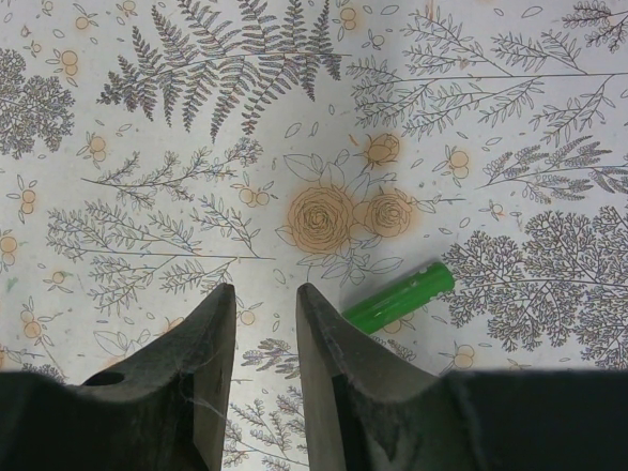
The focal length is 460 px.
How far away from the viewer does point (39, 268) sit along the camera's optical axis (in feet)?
0.974

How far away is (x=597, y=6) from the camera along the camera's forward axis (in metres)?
0.277

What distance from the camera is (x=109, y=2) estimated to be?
28.7 centimetres

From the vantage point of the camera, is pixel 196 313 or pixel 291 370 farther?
pixel 291 370

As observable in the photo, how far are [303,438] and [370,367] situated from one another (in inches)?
9.46

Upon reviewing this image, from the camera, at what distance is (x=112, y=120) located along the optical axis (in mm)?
290

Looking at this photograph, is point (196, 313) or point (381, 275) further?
point (381, 275)

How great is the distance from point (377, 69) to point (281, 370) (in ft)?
0.641

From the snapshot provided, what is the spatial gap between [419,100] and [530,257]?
11.3 cm

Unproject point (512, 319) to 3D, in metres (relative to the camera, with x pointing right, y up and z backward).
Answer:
(0.117, -0.050, -0.287)

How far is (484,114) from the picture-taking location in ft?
0.926

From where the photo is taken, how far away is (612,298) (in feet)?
0.933

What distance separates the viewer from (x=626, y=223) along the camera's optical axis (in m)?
0.282

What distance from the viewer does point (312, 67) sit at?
0.284 m

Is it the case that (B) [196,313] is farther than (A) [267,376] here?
No

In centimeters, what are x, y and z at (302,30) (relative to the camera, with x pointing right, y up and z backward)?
(-0.8, 12.5, -28.3)

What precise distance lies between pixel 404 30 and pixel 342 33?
0.120 ft

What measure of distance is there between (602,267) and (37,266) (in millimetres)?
354

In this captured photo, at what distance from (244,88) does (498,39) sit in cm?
15.2

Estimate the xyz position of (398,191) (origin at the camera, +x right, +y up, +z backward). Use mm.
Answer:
(50, 27, -286)

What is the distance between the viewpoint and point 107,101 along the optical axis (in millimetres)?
290
